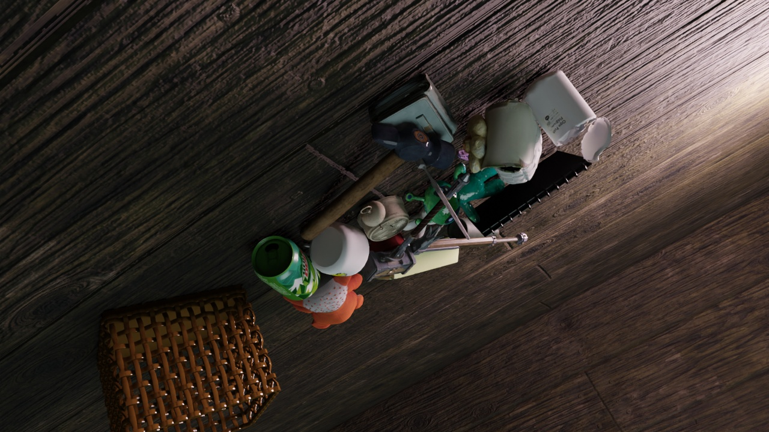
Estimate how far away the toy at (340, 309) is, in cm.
118.7
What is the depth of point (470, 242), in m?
1.169
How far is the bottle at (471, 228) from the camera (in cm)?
126.8
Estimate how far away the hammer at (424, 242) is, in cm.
98.4
